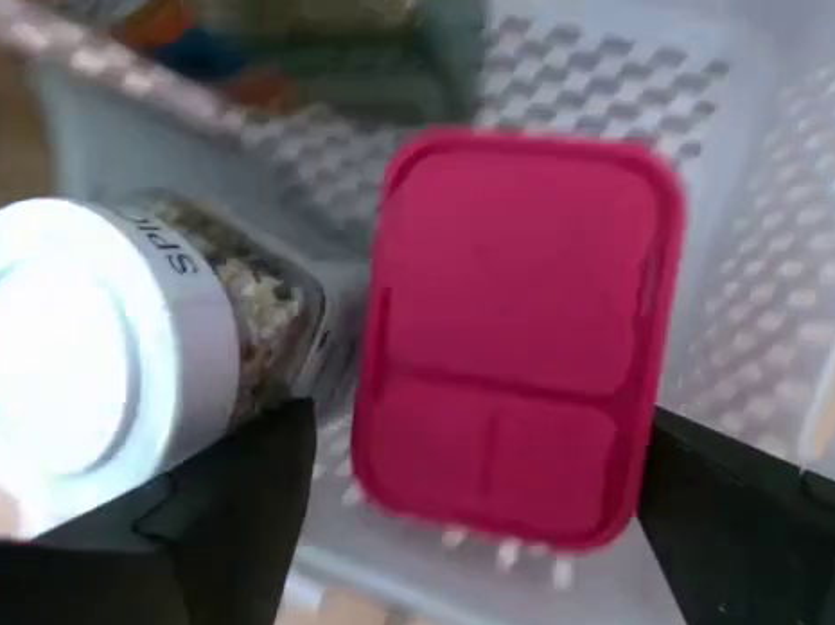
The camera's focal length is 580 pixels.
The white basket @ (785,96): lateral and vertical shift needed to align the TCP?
right: 8.8 centimetres, up: 6.1 centimetres

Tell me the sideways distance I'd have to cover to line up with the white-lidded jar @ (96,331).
left: 5.1 centimetres

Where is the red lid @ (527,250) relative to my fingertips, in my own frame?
right: 0.6 centimetres, up: 3.6 centimetres, back: 0.9 centimetres

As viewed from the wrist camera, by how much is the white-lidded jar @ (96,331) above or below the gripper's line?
up: 3.0 centimetres

